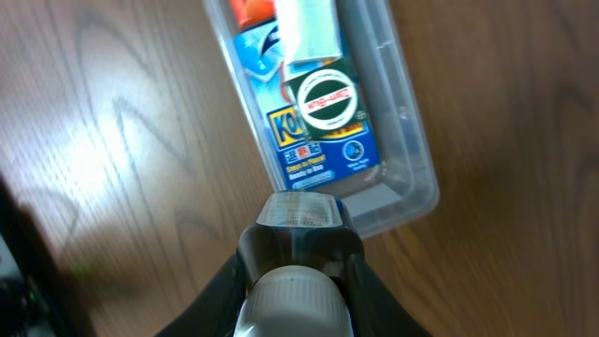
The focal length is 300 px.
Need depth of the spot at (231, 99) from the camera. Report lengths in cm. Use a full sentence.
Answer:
Measured from the camera, the spot at (231, 99) is 33.7 cm away.
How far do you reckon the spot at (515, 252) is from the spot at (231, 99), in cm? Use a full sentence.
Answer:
The vector from the spot at (515, 252) to the spot at (231, 99) has a length of 40.0 cm.
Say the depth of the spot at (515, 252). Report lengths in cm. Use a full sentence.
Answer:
The camera sees the spot at (515, 252) at a depth of 38.5 cm.
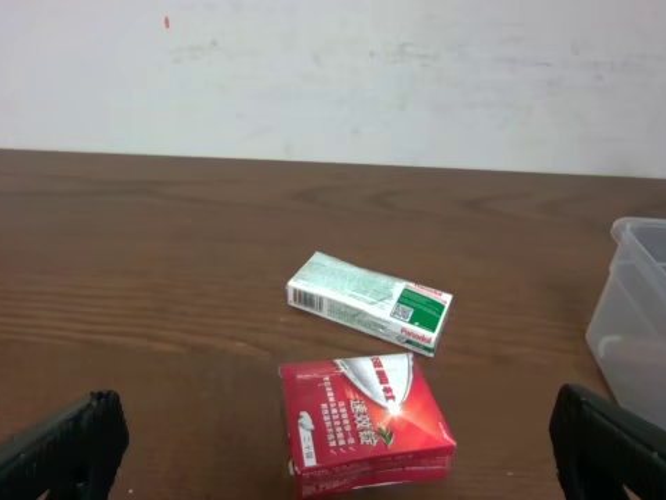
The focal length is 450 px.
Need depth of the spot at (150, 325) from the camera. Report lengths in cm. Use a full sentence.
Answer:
Measured from the camera, the spot at (150, 325) is 34.2 cm away.
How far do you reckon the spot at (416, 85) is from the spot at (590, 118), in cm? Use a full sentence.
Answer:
The vector from the spot at (416, 85) to the spot at (590, 118) has a length of 22.5 cm.
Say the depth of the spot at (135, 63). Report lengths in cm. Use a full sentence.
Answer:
The camera sees the spot at (135, 63) at a depth of 53.8 cm.
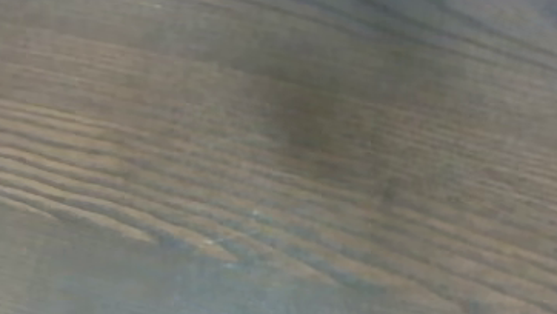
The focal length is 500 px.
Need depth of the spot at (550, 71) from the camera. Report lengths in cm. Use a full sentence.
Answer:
Measured from the camera, the spot at (550, 71) is 39.0 cm away.
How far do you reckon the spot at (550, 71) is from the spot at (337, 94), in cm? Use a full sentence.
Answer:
The vector from the spot at (550, 71) to the spot at (337, 94) has a length of 16.6 cm.
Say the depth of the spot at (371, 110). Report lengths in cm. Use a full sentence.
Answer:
The camera sees the spot at (371, 110) at a depth of 38.2 cm.
